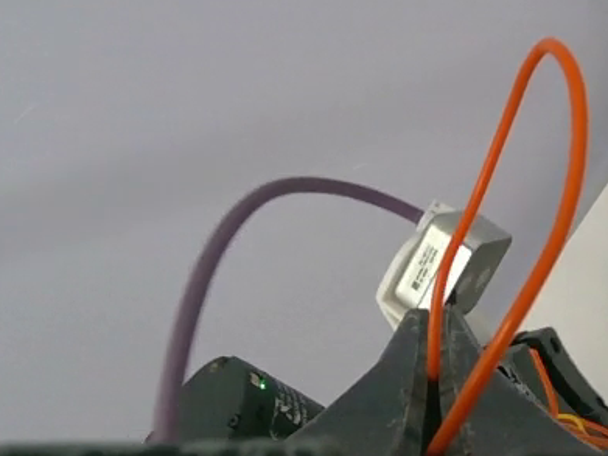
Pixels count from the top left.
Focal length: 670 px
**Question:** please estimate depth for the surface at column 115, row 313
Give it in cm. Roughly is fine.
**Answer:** I'd estimate 66 cm.

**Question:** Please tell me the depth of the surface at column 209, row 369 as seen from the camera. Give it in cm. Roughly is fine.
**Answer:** It's about 30 cm away.

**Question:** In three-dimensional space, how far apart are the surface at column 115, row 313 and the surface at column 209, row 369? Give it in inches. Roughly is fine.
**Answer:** Around 15 in.

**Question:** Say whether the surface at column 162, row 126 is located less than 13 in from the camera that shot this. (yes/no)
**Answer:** no

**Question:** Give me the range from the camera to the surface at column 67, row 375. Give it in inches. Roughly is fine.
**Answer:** About 26 in.

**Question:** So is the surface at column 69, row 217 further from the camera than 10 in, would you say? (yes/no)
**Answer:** yes

